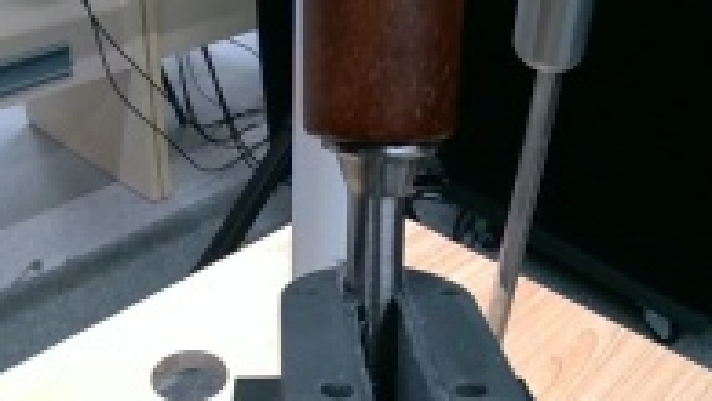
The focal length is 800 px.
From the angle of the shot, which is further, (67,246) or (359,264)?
(67,246)

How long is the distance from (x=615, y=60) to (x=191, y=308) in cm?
88.7

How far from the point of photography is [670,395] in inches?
19.89

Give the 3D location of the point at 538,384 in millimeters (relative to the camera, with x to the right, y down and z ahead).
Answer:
(115, 118, 506)

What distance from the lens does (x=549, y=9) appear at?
0.17 m

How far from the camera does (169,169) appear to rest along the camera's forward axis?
176.0cm

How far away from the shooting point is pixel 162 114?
66.35 inches

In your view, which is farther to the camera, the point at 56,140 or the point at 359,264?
the point at 56,140

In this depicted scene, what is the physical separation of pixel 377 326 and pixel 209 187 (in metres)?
1.77

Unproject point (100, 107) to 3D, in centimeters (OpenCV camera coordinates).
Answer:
(-57.9, -20.8, 177.9)

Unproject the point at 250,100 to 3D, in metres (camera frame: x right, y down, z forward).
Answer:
(-0.271, -0.248, 2.019)

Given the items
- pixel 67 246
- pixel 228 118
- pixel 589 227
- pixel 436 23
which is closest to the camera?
pixel 436 23

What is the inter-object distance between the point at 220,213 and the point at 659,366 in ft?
4.32

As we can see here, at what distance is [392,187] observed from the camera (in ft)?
0.31

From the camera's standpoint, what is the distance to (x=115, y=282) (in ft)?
4.99

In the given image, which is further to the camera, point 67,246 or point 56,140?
point 56,140

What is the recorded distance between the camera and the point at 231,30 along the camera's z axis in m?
1.72

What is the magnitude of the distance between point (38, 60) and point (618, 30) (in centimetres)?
98.7

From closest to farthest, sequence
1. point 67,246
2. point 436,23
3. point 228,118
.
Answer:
point 436,23 → point 67,246 → point 228,118

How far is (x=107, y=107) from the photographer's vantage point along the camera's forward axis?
1755 mm

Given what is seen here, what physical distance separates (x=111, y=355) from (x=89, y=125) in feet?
4.72

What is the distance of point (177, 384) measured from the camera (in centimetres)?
48.6

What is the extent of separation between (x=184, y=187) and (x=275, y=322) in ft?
4.37
